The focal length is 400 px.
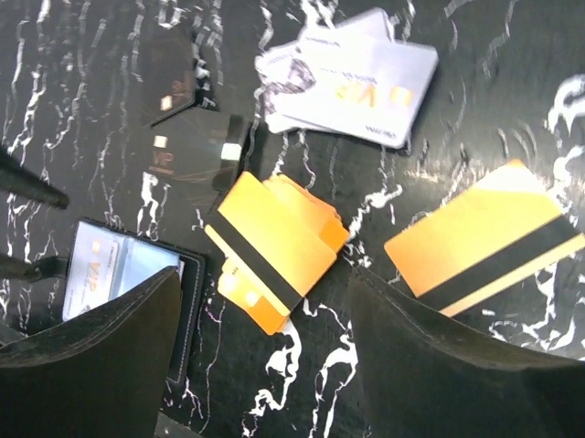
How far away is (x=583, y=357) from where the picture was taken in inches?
7.94

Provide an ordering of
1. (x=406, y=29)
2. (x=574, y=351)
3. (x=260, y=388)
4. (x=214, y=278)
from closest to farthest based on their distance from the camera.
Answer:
1. (x=574, y=351)
2. (x=406, y=29)
3. (x=260, y=388)
4. (x=214, y=278)

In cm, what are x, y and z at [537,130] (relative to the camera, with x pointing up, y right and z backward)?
(4.6, 12.8, -21.4)

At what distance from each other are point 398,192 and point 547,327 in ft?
0.338

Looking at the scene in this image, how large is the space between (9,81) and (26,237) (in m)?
0.181

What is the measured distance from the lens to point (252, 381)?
0.918 feet

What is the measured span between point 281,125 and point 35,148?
0.979 ft

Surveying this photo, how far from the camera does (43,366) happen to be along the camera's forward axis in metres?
0.055

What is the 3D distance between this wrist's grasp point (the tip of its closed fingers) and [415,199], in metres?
0.126

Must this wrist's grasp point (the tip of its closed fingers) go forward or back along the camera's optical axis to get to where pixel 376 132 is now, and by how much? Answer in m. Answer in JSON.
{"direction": "forward", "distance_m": 0.082}

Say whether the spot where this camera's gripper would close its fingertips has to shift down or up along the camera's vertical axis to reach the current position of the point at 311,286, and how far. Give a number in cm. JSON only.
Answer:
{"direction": "down", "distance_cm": 2.1}

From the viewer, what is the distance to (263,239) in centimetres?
26.0

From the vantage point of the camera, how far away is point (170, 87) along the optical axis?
321 millimetres

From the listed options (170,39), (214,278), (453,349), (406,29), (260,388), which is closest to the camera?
(453,349)

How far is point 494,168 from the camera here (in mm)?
221

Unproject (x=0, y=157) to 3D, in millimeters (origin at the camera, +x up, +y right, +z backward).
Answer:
(29, -136, -175)

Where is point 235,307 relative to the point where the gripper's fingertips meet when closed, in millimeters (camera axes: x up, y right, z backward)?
(-45, -31, -140)

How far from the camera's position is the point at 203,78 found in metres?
0.309

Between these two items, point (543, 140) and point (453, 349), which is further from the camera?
point (543, 140)

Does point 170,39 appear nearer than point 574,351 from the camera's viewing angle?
No

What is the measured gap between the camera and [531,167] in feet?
0.703

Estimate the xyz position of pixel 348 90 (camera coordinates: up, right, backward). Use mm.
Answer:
(76, 33, -239)

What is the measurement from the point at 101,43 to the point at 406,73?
293mm

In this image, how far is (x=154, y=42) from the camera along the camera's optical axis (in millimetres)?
333

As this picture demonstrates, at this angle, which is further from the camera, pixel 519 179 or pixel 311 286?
pixel 311 286

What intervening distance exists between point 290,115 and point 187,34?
0.133 meters

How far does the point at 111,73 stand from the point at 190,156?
14.0cm
